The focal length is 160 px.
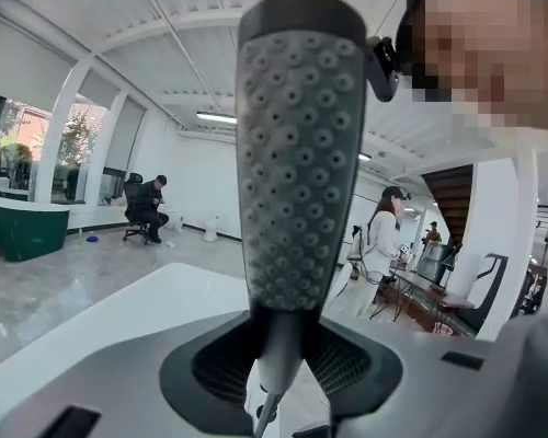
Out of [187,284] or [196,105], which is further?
[196,105]

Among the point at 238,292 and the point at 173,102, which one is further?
the point at 173,102

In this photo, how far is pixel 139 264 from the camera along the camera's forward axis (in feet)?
5.856

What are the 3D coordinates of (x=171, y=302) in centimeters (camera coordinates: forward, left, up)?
(84.7, 63.2, -50.4)

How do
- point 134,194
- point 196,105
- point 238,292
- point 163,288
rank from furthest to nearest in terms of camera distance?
point 196,105, point 134,194, point 238,292, point 163,288

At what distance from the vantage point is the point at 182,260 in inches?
92.48

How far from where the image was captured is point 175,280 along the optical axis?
926 mm

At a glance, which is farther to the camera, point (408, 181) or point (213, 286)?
point (408, 181)

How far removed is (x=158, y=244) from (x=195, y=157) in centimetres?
266.4

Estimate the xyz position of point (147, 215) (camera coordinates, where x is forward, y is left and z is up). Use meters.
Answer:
(2.369, 2.091, 0.093)

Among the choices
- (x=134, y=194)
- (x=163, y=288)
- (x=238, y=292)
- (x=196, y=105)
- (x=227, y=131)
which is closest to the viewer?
(x=163, y=288)

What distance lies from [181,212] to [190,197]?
58.5 cm

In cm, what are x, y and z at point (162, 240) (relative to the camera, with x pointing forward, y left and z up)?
(288.0, 217.9, -39.0)

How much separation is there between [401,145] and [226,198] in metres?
4.141

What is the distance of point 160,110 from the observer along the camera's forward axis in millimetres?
3038

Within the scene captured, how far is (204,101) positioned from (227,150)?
5.201 ft

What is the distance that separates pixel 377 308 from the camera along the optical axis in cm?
211.3

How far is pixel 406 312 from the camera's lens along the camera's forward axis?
205.9 cm

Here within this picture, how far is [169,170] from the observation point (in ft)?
13.266

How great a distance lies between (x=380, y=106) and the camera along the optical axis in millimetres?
1876

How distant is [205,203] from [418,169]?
5024mm

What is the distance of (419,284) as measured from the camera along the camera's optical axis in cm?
132.1

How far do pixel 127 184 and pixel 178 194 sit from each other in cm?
182.0
